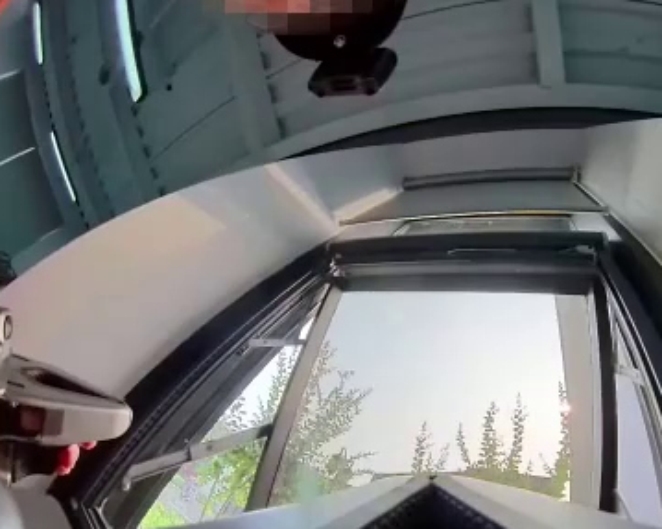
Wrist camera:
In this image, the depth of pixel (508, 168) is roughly 104.0 cm.
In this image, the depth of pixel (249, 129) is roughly 194.8 cm.
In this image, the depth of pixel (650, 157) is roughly 28.6 cm.
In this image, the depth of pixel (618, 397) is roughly 25.3 cm.
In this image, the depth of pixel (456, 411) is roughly 42.5 cm.
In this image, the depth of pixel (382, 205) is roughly 108.0 cm.
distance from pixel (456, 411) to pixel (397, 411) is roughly 12.0 cm
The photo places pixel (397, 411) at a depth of 48.8 cm.
